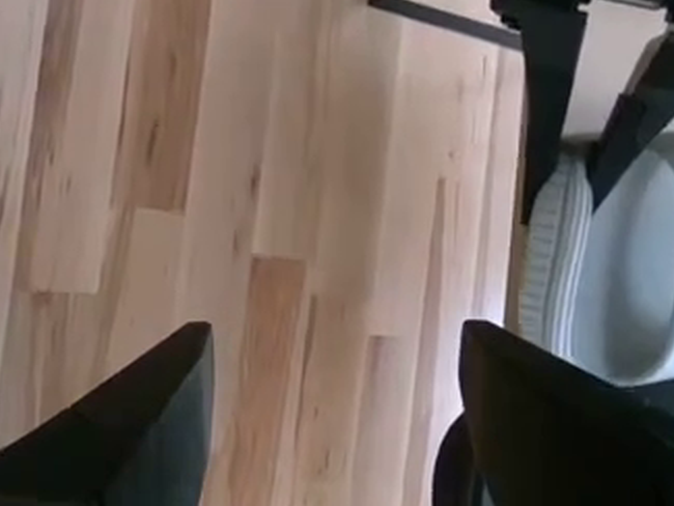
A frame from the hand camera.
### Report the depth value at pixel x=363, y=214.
approx. 43.7 cm

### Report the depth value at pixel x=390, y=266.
approx. 45.0 cm

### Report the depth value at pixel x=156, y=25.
approx. 35.8 cm

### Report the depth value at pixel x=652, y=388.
approx. 30.3 cm

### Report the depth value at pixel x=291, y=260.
approx. 41.1 cm

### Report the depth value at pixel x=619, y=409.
approx. 7.7 cm

